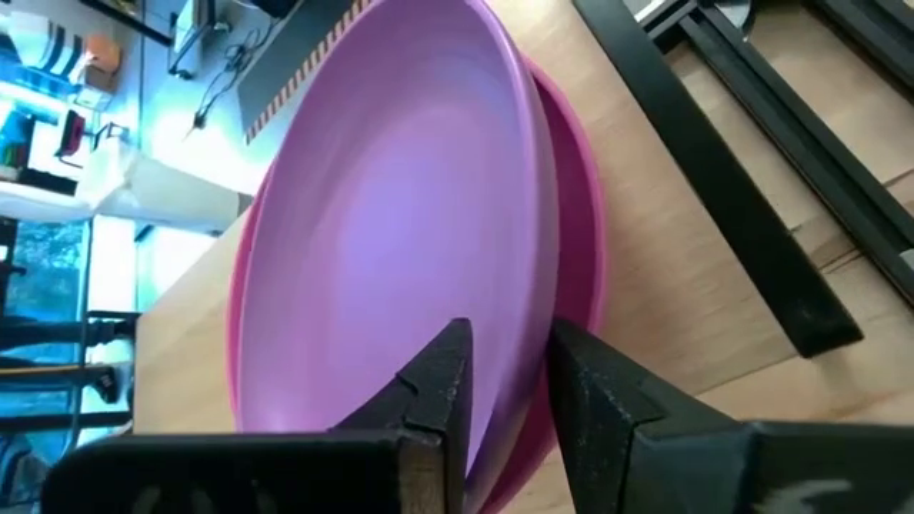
Checking: how far is the magenta plate near [573, 257] from my camera right now?

Maybe 12.6 centimetres.

Do the fingers need to come up or go down in the wrist cam's view to aim at the magenta plate near [573, 257]?

Up, toward the magenta plate near [573, 257].

Operator check: the magenta plate near [573, 257] left or right of TCP?

Pretty sure it's right.

